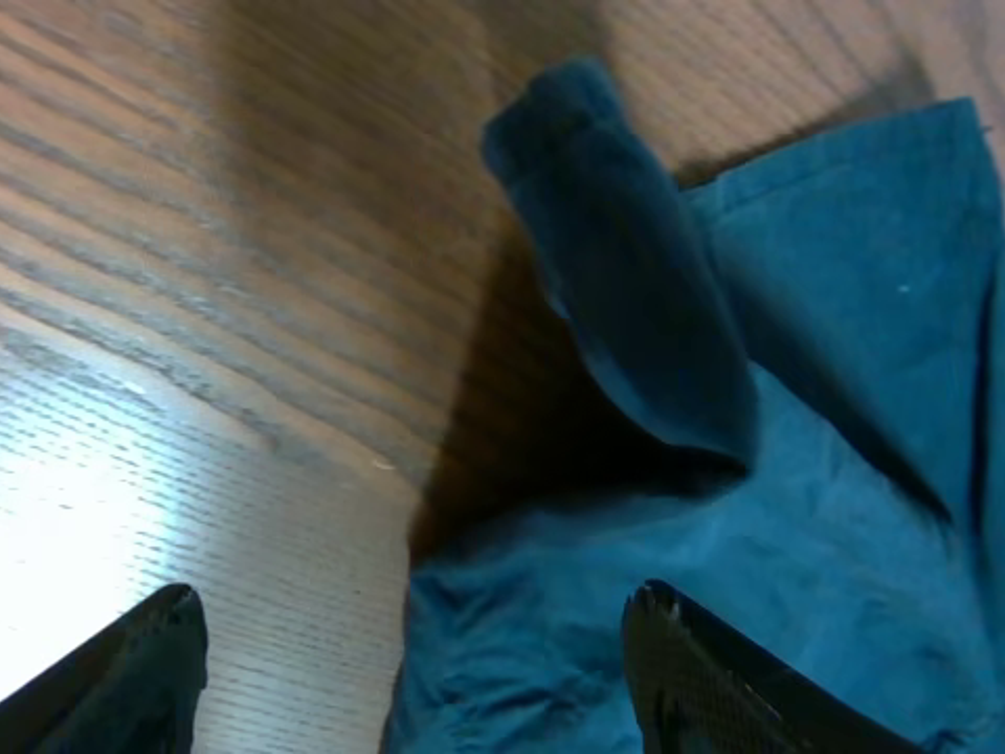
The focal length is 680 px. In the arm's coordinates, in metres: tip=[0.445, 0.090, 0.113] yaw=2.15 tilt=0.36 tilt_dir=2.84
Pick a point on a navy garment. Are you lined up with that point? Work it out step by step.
Navy garment: at (779, 300)
Spot straight below the gripper: (301, 398)
Error right in the picture: about 0.177 m
Error up in the picture: about 0.028 m
Picture right, in the arm's axes = (cos(yaw), sin(yaw)) = (cos(2.15), sin(2.15)) = (-0.547, 0.837)
Picture up, in the arm's axes = (-sin(yaw), cos(yaw)) = (-0.837, -0.547)
Move = error right * picture right + error up * picture up = 0.177 * (-0.547, 0.837) + 0.028 * (-0.837, -0.547) = (-0.120, 0.133) m
New position = tip + move = (0.445, 0.090) + (-0.120, 0.133) = (0.325, 0.223) m
Distance to move = sqrt((-0.120)^2 + 0.133^2) = 0.179 m
Lined up (within 0.02 m)? 0.179 >= 0.02, so no
